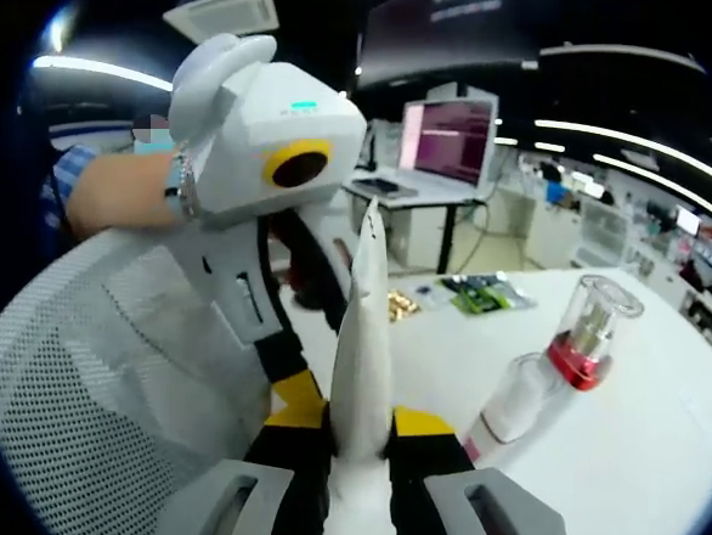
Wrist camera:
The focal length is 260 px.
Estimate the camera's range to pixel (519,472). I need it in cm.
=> Depth: 13.1 cm.
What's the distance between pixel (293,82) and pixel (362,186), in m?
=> Just about 0.475 m.
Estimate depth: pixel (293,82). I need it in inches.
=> It's about 3.1 in away.
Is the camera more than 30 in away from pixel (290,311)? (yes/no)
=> No.
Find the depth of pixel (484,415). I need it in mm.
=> Estimated at 115 mm.
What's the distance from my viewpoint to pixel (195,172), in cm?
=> About 8.7 cm.
